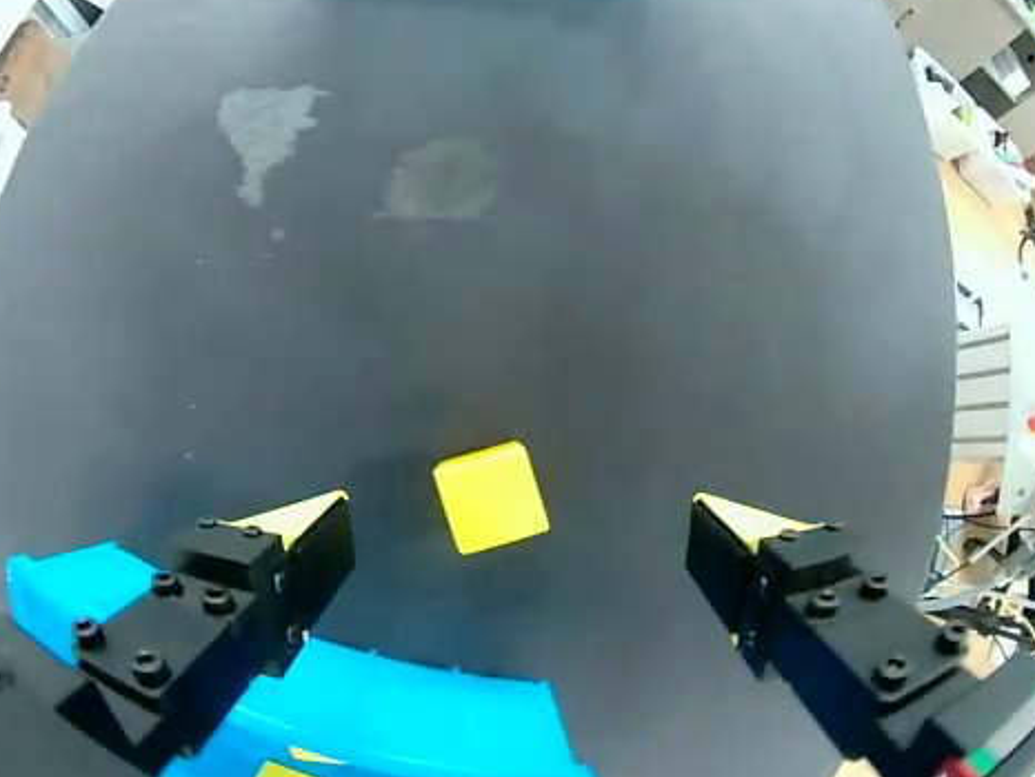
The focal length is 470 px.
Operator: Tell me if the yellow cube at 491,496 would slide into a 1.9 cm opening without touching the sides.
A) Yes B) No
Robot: B)
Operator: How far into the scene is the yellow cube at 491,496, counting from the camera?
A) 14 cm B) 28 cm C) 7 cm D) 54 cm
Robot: A)
